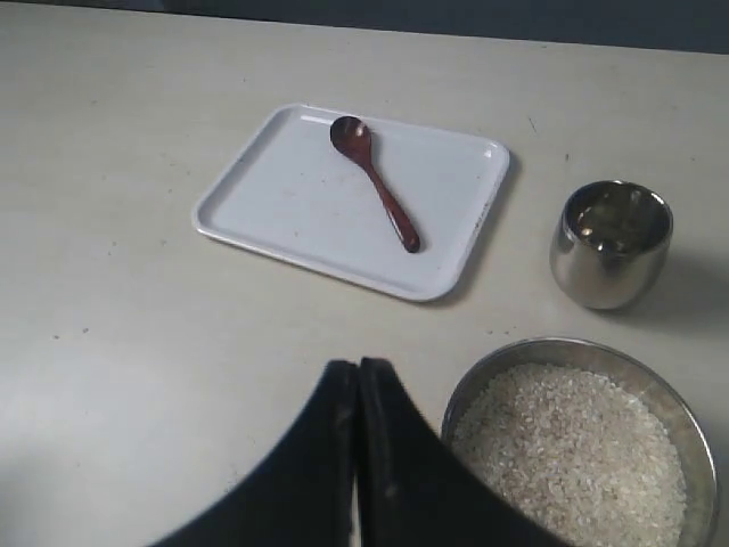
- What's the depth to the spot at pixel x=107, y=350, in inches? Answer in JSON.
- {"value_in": 18.2}
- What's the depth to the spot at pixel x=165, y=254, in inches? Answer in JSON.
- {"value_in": 20.4}
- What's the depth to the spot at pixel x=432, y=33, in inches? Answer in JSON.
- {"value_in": 28.6}
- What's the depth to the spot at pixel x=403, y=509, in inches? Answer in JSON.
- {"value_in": 2.6}
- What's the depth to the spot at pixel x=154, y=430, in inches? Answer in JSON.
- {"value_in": 16.2}
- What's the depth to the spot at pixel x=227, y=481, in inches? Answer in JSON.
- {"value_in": 14.9}
